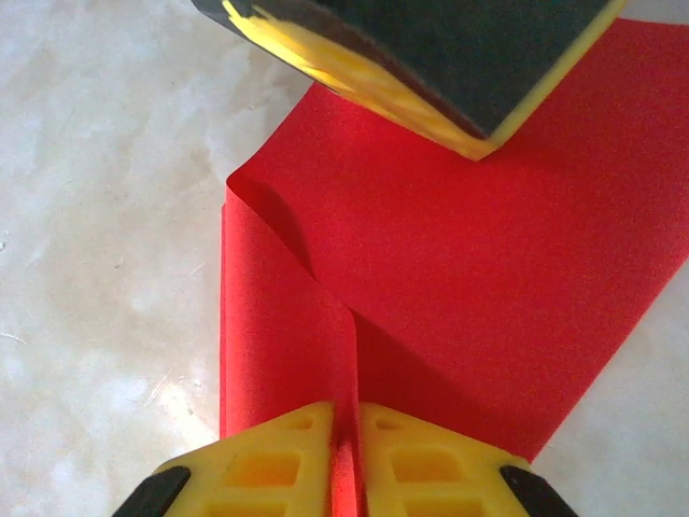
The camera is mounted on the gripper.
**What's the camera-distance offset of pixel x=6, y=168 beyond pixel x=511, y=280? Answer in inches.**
2.0 inches

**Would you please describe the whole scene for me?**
A red sheet lies on a pale, mottled surface, with its left side folded over. Two yellow pieces with rectangular openings and black parts reach in from the bottom edge, meeting at the fold. A dark block-like object with yellow sides is at the top.

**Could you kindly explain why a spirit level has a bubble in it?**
The bubble settles in the middle of its tube when the surface is level, so it shows whether something is tilted.

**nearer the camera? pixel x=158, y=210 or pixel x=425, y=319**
pixel x=425, y=319

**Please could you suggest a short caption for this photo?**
A folded piece of bright red material on a light surface.

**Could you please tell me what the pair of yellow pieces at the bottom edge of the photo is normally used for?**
Gripping and holding things

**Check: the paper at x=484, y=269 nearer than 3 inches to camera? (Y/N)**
N

